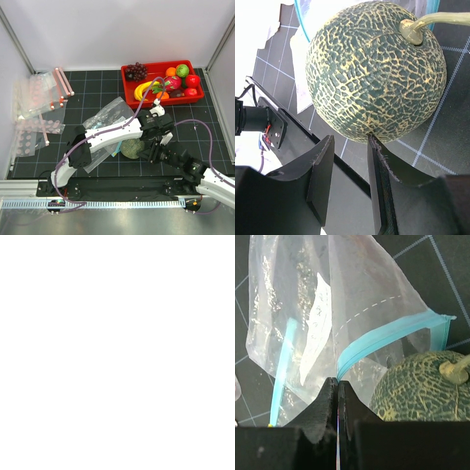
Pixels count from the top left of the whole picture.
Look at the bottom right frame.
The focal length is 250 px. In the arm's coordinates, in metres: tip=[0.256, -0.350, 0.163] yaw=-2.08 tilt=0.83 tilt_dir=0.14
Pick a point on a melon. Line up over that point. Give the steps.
Melon: at (446, 391)
Going straight down, the gripper lands at: (413, 344)
Gap right in the picture ≈ 0.051 m
Gap up in the picture ≈ -0.012 m
Picture right, in the arm's axes = (cos(yaw), sin(yaw)) = (cos(-2.08), sin(-2.08)) = (-0.487, -0.873)
Picture up, in the arm's axes = (-sin(yaw), cos(yaw)) = (0.873, -0.487)
Move = gap right × picture right + gap up × picture up = 0.051 × (-0.487, -0.873) + (-0.012) × (0.873, -0.487) = (-0.035, -0.039) m
Target = tip + move = (0.256, -0.350) + (-0.035, -0.039) = (0.221, -0.389) m
Distance to move = √((-0.035)² + (-0.039)²) = 0.052 m
Already lined up (within 0.02 m)? 0.052 ≥ 0.02, so no
